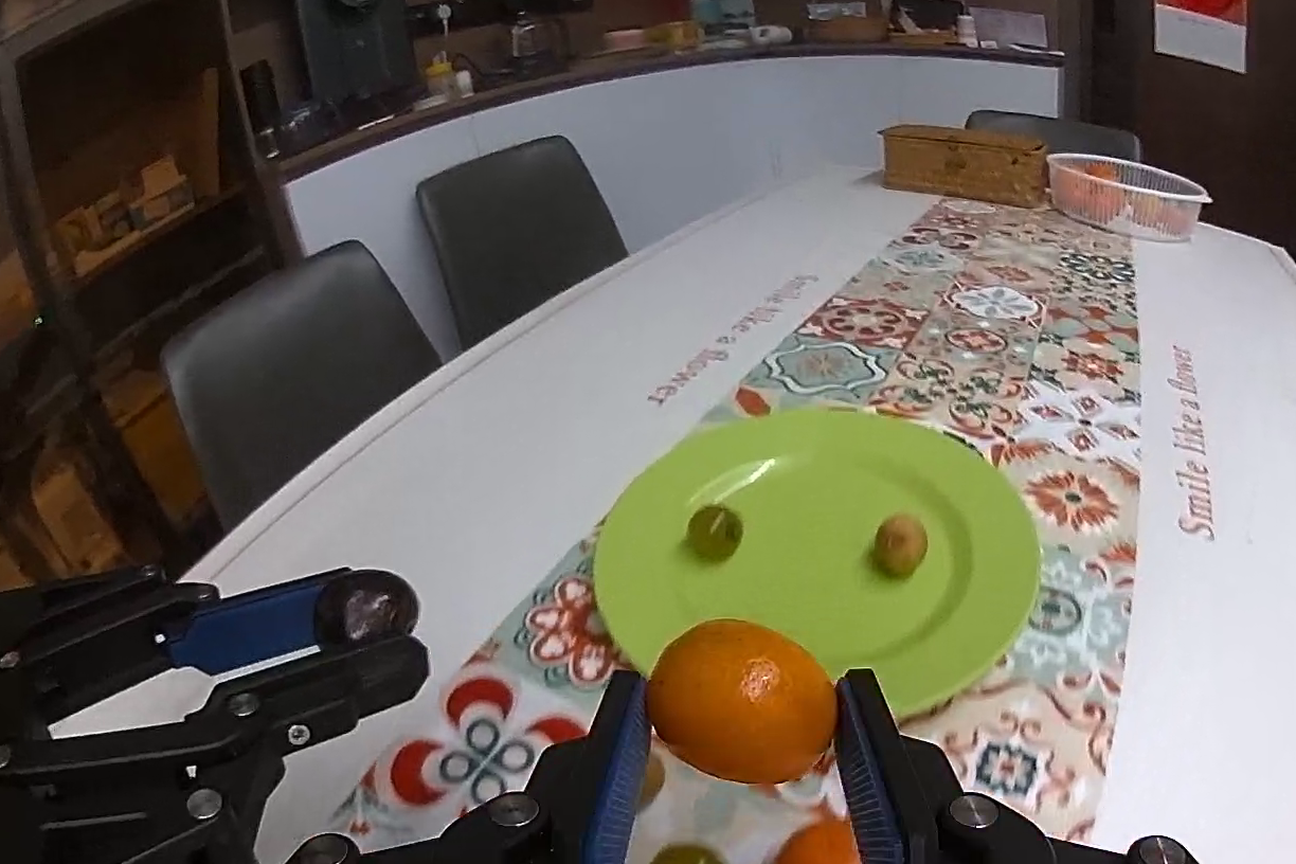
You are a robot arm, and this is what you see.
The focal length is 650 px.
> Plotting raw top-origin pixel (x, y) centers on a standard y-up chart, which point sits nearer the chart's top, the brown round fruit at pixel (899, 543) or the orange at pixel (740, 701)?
the orange
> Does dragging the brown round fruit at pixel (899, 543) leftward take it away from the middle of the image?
no
